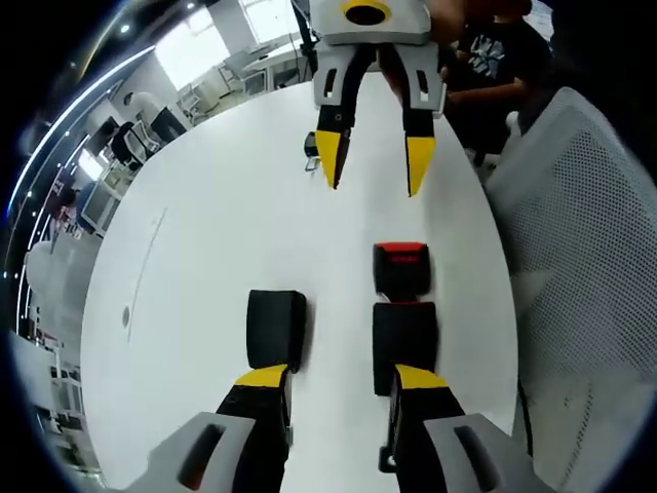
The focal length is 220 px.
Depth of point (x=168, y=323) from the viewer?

around 221 mm

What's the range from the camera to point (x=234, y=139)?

around 370 mm

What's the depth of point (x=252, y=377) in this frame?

around 82 mm

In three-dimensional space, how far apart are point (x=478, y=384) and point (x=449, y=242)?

around 138 mm

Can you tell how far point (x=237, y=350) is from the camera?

around 191 mm

